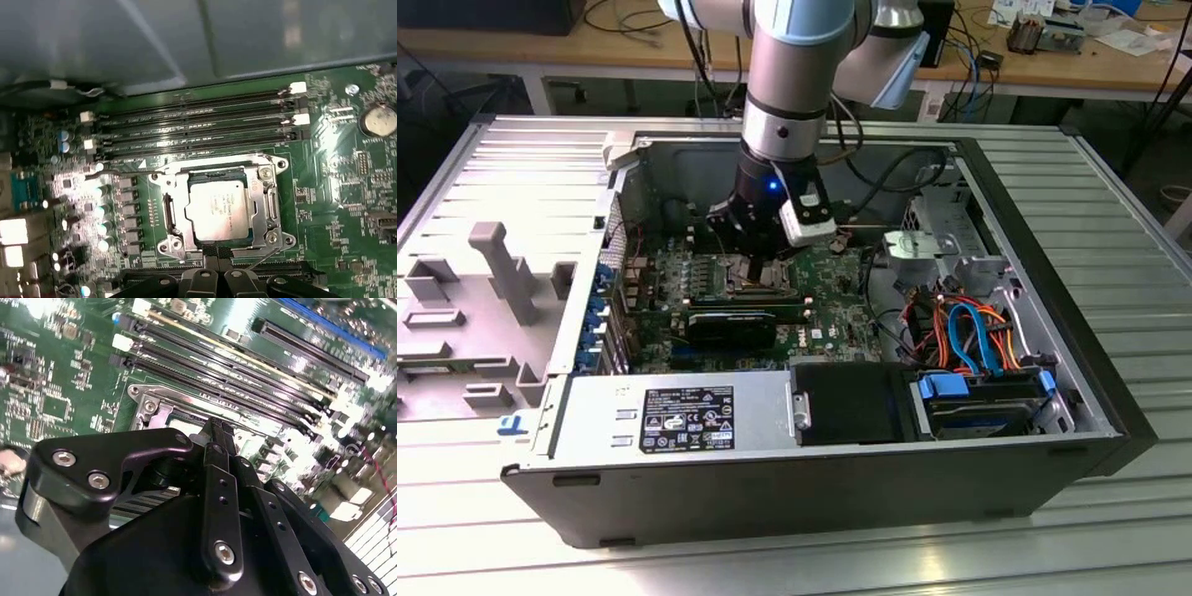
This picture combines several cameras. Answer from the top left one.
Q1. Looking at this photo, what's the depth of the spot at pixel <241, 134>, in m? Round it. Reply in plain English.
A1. From the lens, the spot at pixel <241, 134> is about 0.18 metres away.

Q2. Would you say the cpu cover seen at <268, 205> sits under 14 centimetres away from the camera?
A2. no

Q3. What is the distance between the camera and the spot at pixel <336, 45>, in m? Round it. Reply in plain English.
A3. From the lens, the spot at pixel <336, 45> is about 0.13 metres away.

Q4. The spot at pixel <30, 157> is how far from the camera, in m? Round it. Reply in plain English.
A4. Seen from the camera, the spot at pixel <30, 157> lies at a depth of 0.19 metres.

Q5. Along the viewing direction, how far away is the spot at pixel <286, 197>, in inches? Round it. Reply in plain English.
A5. The camera sees the spot at pixel <286, 197> at a depth of 7 inches.

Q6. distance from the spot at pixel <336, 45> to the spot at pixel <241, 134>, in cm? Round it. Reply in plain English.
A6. Going straight from the spot at pixel <336, 45> to the spot at pixel <241, 134> covers 8 centimetres.

